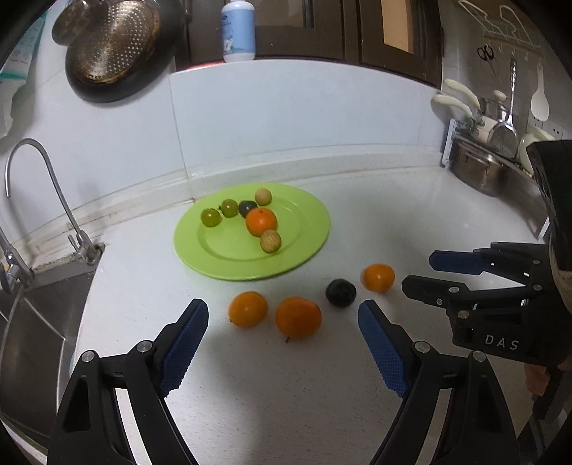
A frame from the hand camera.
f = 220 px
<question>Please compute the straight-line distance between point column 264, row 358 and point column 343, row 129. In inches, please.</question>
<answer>Looks like 17.2 in.</answer>
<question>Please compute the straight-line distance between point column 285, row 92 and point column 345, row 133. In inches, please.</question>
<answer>Looks like 6.3 in.</answer>
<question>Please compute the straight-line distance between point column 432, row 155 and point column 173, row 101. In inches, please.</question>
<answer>Looks like 26.3 in.</answer>
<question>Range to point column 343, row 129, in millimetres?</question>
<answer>That's 424 mm.</answer>
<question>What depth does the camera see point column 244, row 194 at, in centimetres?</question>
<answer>Close to 36.8 cm.</answer>
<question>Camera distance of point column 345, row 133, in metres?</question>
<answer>Roughly 0.431 m.</answer>
